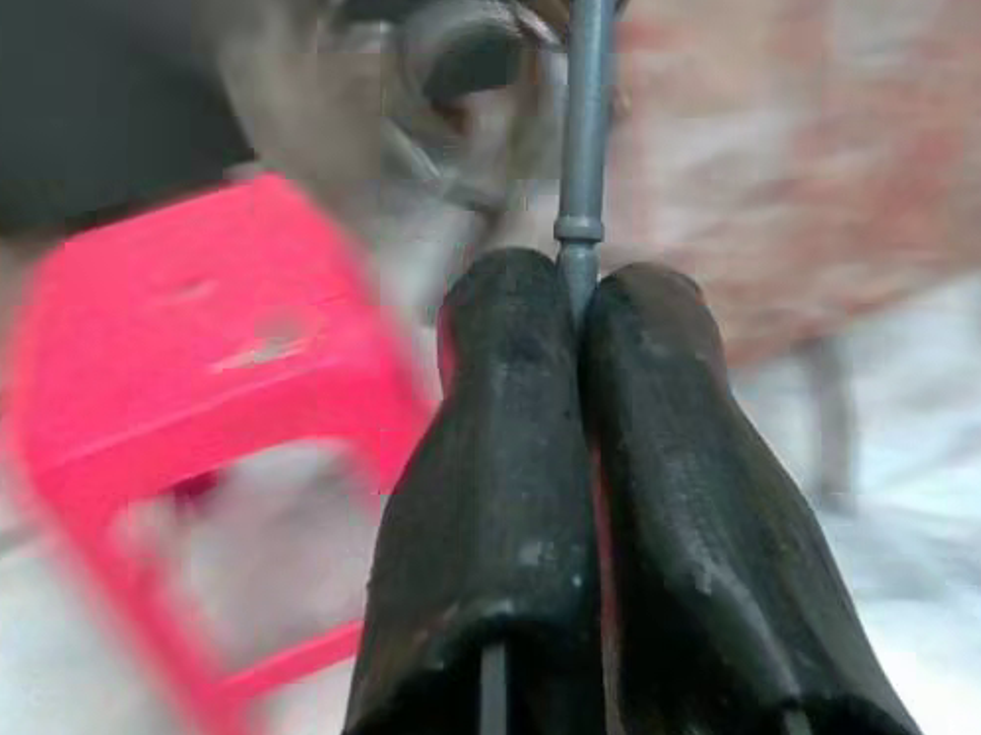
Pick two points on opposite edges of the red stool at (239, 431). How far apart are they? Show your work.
Real size ≈ 29.7 cm
Opposite edges: (73, 558), (386, 321)
Size in the image = √((386 - 73)² + (558 - 321)²) = 393 px
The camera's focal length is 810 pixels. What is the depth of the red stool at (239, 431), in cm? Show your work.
Distance from the camera = focal length · real size / size in the image = 810 · 29.7 / 393 = 61.2 cm
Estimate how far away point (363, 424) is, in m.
0.630
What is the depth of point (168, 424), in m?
0.571
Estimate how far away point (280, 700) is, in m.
0.840
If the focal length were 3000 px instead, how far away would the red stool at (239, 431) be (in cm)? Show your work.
Distance from the camera = focal length · real size / size in the image = 3000 · 29.7 / 393 = 226.7 cm
